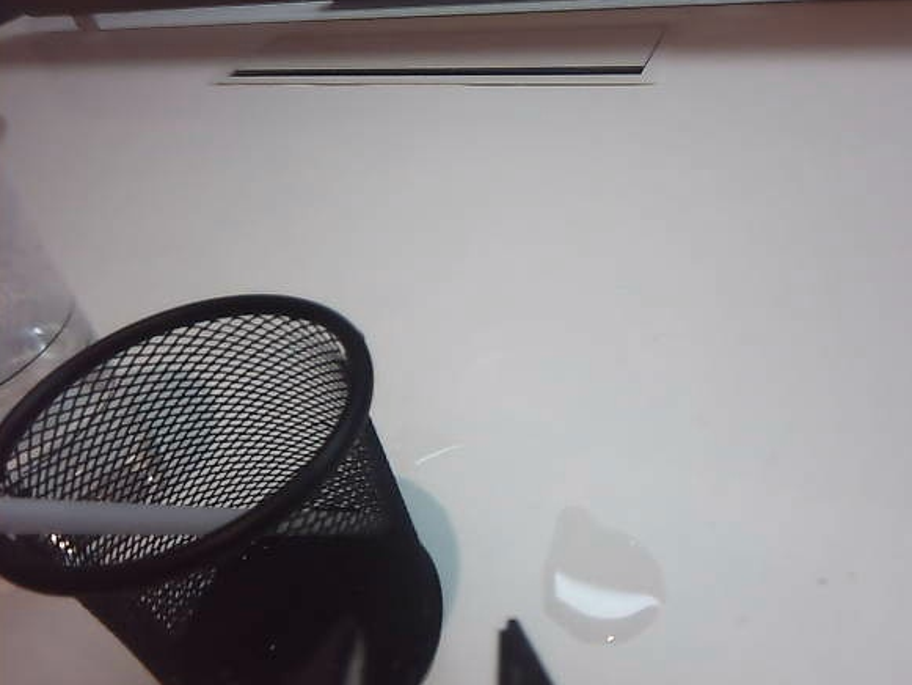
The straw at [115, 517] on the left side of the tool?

Yes

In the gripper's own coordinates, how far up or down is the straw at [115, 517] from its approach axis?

Down: 2.8 cm

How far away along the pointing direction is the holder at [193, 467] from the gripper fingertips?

10.8 cm

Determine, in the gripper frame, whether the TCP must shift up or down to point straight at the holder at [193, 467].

Down

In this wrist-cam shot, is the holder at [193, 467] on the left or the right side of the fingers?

Left

